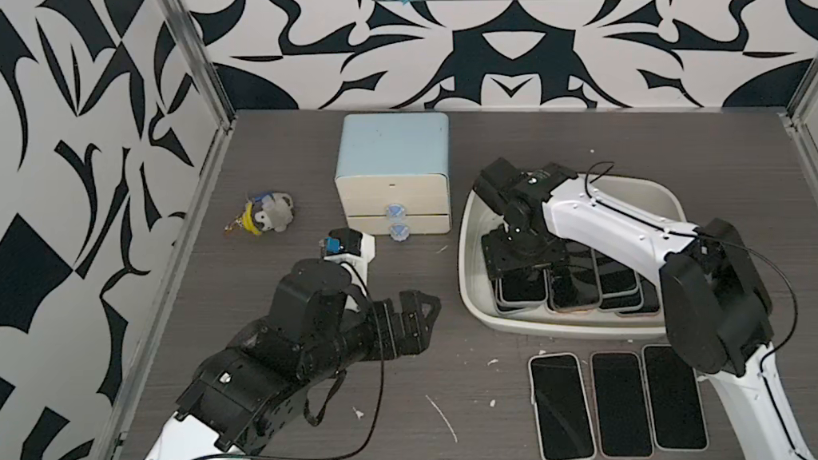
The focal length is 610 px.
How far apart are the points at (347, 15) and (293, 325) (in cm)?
70.1
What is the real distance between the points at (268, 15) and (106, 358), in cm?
61.8
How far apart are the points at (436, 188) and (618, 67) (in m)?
0.48
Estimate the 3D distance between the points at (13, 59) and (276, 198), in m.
0.41
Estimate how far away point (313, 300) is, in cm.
53.7
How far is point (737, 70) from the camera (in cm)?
118.8
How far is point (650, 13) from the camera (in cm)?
110.0
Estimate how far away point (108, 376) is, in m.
0.90
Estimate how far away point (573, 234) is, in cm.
69.7
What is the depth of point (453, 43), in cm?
114.5
